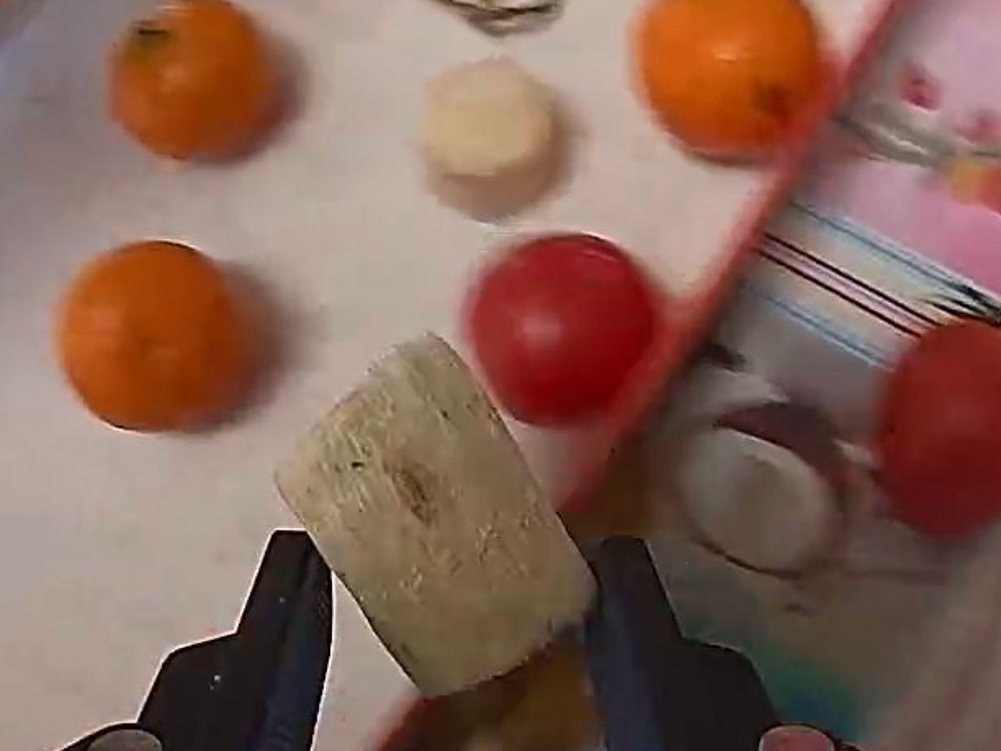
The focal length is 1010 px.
Pushing the orange seen at <728, 51> in a straight line until it touches the pale cut chunk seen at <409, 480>: which way does the orange seen at <728, 51> travel in the camera's view, left or right?
=> left
In the camera image, is it false that the pale cut chunk isn't on the orange seen at <728, 51>'s left?
=> yes
A rope from the camera is just long enough to reach the orange seen at <728, 51>. Would it reach the pale cut chunk too?
=> yes
